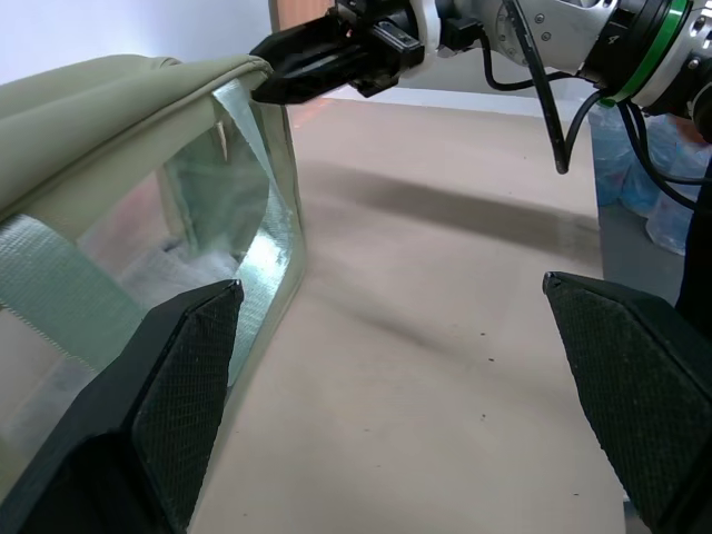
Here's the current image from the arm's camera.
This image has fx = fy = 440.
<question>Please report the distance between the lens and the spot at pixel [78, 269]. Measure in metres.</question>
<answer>0.125m.</answer>
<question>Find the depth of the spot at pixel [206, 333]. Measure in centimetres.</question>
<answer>8.0cm.</answer>
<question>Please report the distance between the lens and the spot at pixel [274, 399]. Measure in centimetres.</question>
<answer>23.5cm.</answer>
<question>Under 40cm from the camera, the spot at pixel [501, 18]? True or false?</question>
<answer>True.</answer>
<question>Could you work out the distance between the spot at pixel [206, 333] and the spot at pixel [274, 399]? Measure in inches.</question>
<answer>6.6in.</answer>
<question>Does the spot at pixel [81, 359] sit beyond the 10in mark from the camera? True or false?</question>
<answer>False.</answer>
